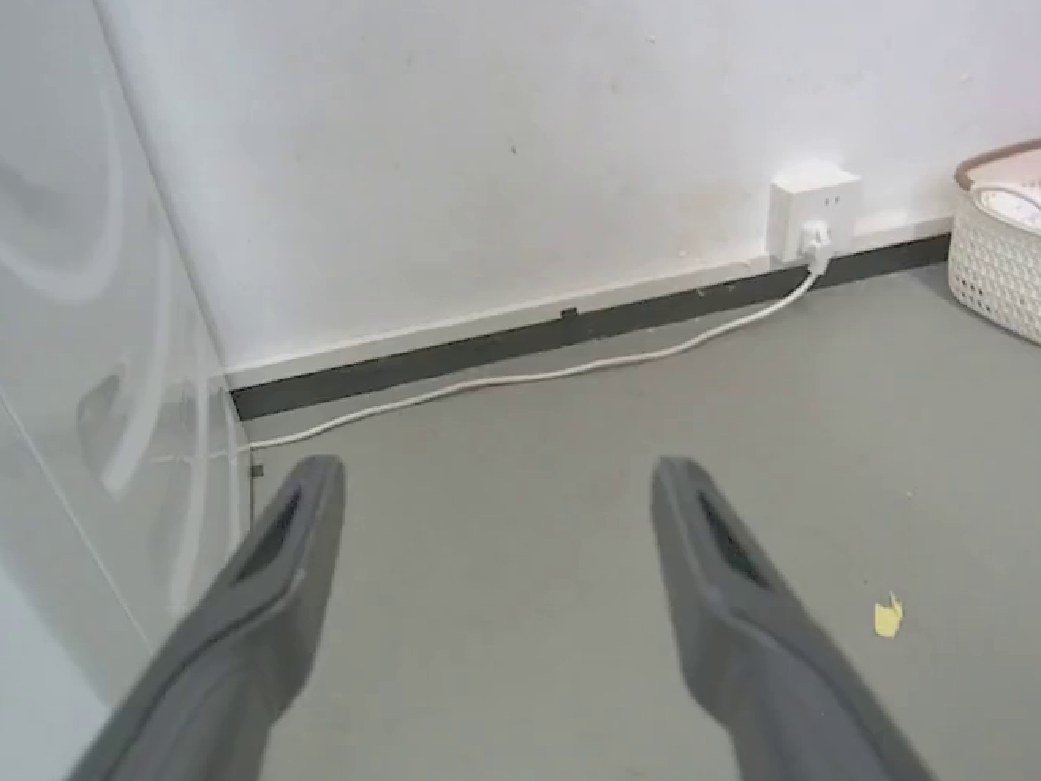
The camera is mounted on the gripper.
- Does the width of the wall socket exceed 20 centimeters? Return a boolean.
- False
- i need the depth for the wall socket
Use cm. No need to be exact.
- 87 centimeters
